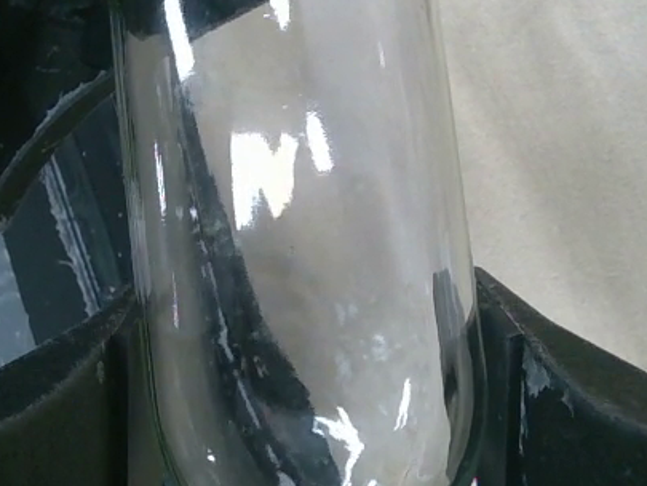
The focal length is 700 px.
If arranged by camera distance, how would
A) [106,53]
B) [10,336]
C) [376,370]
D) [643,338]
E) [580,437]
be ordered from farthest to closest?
[10,336], [643,338], [106,53], [376,370], [580,437]

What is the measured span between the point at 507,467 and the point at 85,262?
30.9 centimetres

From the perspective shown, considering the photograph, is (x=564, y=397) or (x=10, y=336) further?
(x=10, y=336)

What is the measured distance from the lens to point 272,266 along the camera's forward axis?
0.107 meters

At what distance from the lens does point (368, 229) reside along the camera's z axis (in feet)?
0.356

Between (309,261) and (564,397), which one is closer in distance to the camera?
(564,397)

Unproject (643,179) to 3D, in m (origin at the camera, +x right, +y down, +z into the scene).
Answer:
(0.121, -0.024, 0.259)

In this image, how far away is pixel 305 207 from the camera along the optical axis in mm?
108

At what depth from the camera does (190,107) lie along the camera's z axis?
0.108 meters

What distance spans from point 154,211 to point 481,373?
0.195 feet

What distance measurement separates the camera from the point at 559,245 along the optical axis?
273mm

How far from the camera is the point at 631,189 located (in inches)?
10.27

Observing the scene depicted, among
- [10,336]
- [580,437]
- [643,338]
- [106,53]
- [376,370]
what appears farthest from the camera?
[10,336]

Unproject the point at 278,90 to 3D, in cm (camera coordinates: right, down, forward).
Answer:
(-0.7, -2.4, 10.7)

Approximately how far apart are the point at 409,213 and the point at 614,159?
0.183 meters

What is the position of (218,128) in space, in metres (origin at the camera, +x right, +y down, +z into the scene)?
(-0.016, -0.018, 0.108)

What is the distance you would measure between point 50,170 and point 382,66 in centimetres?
31.0

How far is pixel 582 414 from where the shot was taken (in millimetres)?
73

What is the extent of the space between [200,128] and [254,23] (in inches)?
0.73

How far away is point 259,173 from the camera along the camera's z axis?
108mm

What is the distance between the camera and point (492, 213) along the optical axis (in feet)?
0.930

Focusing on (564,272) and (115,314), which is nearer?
(115,314)
